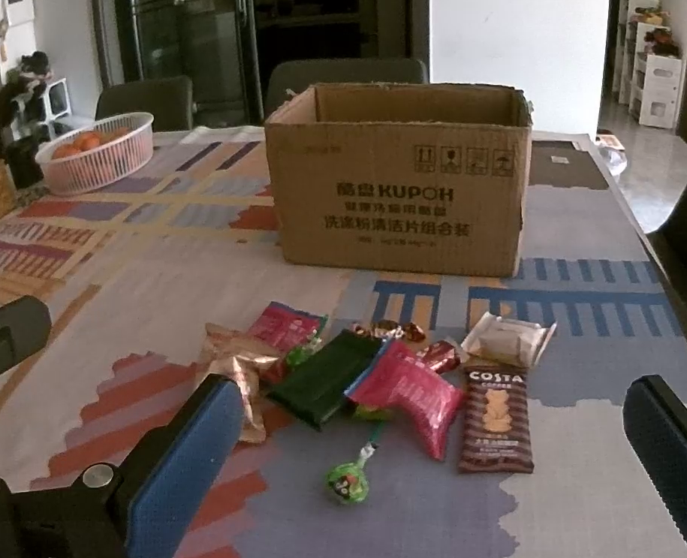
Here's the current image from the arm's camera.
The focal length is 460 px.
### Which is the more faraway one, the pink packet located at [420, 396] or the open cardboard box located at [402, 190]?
open cardboard box

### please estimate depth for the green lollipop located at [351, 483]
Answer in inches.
9.9

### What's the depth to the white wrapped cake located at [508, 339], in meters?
0.325

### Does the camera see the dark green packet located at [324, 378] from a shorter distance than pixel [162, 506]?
No

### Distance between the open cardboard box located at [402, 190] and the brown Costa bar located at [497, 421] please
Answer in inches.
8.3

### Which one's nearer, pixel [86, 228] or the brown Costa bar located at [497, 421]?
brown Costa bar located at [497, 421]

